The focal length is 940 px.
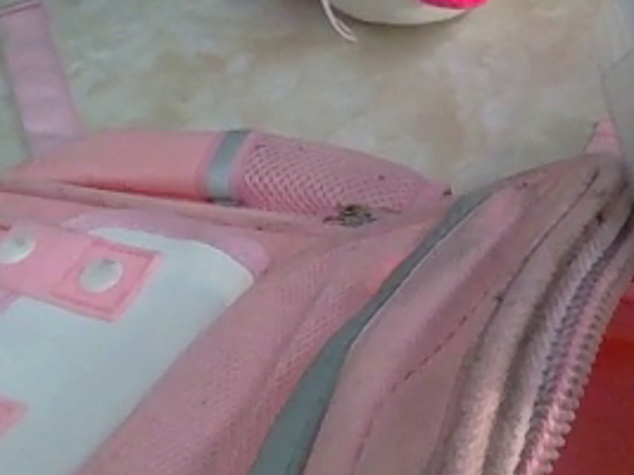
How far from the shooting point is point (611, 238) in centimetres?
13.7

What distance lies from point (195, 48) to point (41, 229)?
21.9 cm

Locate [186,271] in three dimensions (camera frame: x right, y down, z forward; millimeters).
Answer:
(-38, 10, 282)

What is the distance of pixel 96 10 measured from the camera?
1.789 ft

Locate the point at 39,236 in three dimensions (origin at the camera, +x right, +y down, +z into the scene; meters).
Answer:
(-0.085, 0.000, 0.303)

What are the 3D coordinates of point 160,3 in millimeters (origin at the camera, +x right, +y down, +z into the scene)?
(-86, -131, 541)

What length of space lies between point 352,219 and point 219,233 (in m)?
0.046

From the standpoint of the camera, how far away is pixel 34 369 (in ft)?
0.859

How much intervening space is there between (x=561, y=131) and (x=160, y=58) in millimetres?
215

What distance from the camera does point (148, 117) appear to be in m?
0.469

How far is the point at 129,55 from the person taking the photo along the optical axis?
50.9 centimetres

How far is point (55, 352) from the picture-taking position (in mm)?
265

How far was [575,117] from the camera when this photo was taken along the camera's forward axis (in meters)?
0.416

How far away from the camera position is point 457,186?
1.306 ft

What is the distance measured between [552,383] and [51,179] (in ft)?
0.946

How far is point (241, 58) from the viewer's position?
491mm

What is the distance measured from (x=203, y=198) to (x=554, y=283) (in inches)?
9.39
